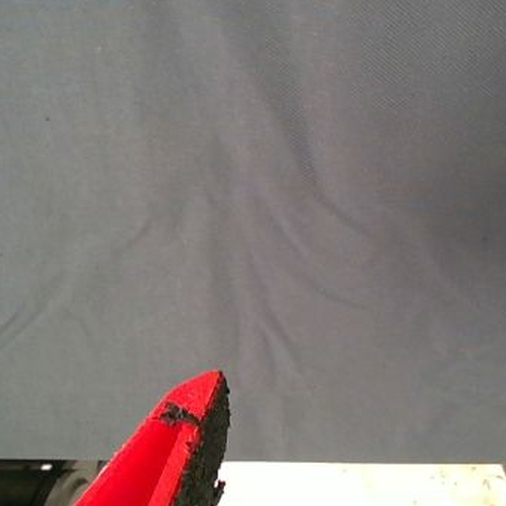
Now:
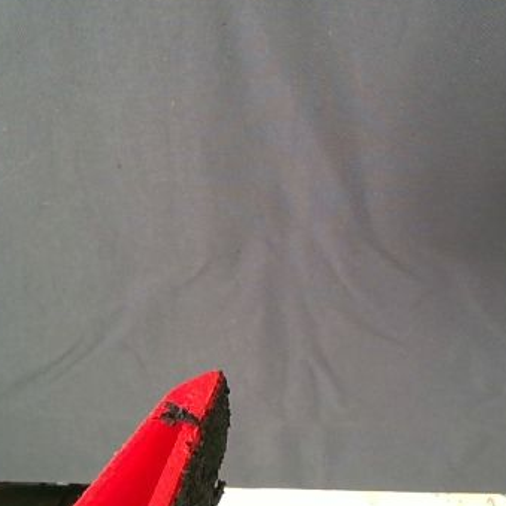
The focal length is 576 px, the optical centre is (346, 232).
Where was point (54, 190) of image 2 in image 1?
out of view
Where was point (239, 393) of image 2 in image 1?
[193, 362]
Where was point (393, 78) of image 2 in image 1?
[331, 17]
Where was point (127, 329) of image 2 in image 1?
[70, 294]
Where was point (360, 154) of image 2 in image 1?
[301, 101]
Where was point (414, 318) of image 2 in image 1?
[368, 279]
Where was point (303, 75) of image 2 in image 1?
[236, 15]
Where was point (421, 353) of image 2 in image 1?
[378, 316]
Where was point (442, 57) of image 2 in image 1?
out of view
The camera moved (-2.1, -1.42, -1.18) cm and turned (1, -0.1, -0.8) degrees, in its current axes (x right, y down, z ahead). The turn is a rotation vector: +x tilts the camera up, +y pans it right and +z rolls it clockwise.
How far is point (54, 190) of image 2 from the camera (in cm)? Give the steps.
Same point in image 1: out of view, so can't triangulate
Depth ≈ 23.2 cm
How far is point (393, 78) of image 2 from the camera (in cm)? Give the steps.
Same point in image 1: (331, 17)
Lens distortion: small
Without the rotation = (331, 17) rotated by (-1, 0.1, 0.8) degrees = (335, 28)
Shift in x = 335 - 393 = -58 px
Pixels from centre = 335 - 346 = -11 px
Depth = (focal length * move right - pixels from centre * move ahead) / shift = (576 * (-2.1) - (-11) * (-1.18)) / (-58) = (-1209.6 - 12.98) / (-58) = -1222.58 / (-58) = 21.1 cm
